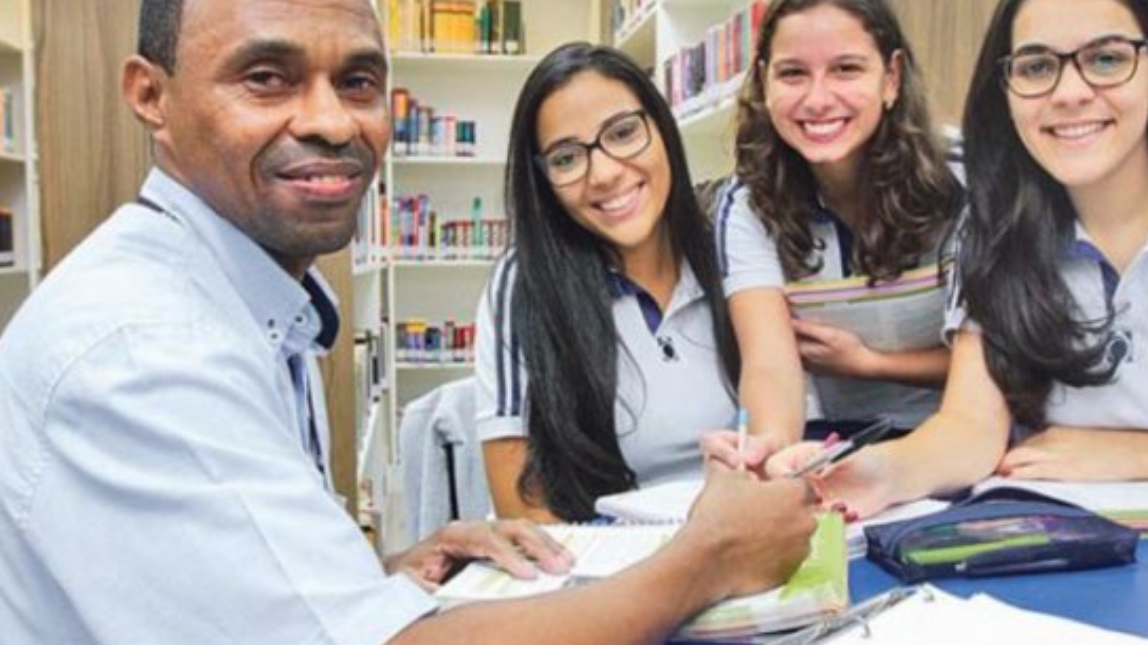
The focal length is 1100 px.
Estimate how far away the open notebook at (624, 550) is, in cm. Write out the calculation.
Edges: (435, 594), (849, 579)
Actual span ≈ 34.5 cm
Span in pixels = √((849 - 435)² + (594 - 579)²) = 414 px
Distance from the camera = focal length · actual span / span in pixels = 1100 · 34.5 / 414 = 91.7 cm
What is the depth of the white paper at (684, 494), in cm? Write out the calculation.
Edges: (597, 509), (949, 505)
Actual span ≈ 38.8 cm
Span in pixels = √((949 - 597)² + (509 - 505)²) = 352 px
Distance from the camera = focal length · actual span / span in pixels = 1100 · 38.8 / 352 = 121.2 cm
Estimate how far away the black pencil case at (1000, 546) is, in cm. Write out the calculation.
Edges: (866, 547), (1130, 528)
Actual span ≈ 23.7 cm
Span in pixels = √((1130 - 866)² + (547 - 528)²) = 265 px
Distance from the camera = focal length · actual span / span in pixels = 1100 · 23.7 / 265 = 98.4 cm
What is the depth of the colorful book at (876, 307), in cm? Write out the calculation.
Edges: (792, 313), (945, 293)
Actual span ≈ 25.0 cm
Span in pixels = √((945 - 792)² + (313 - 293)²) = 154 px
Distance from the camera = focal length · actual span / span in pixels = 1100 · 25.0 / 154 = 178.6 cm
